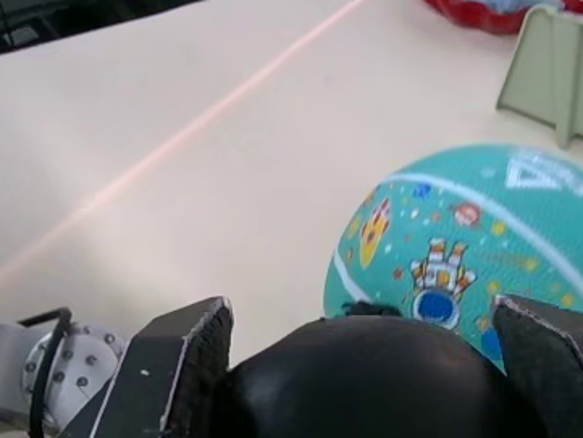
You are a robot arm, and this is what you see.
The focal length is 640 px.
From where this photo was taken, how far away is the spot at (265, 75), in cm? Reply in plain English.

Around 69.1 cm.

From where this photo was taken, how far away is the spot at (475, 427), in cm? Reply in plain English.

Around 7.3 cm.

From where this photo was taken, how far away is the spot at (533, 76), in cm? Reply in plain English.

Around 57.3 cm.

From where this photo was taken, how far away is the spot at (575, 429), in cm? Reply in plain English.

Around 6.7 cm.

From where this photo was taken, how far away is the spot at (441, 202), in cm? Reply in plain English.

Around 30.1 cm.

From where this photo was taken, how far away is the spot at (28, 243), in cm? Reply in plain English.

Around 51.4 cm.

